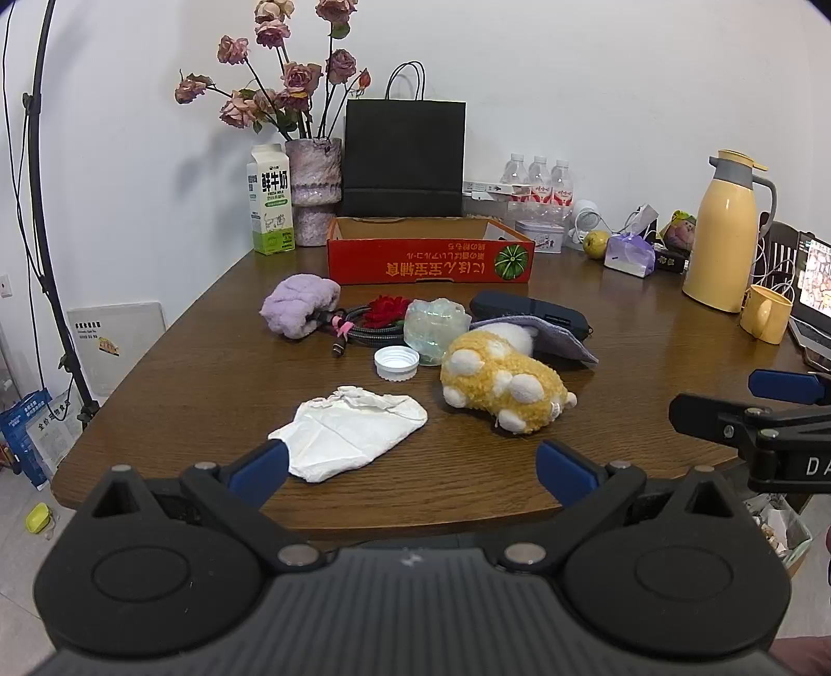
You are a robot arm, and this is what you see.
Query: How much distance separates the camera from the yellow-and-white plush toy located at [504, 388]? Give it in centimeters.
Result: about 27.7 centimeters
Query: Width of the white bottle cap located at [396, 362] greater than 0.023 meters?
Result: yes
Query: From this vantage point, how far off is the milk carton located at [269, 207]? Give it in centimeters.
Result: about 73.0 centimeters
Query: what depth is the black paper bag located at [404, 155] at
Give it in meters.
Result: about 0.757 meters
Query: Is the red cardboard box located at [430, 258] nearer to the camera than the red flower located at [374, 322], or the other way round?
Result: the red flower
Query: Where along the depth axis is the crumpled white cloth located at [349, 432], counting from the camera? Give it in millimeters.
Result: about 274 millimeters
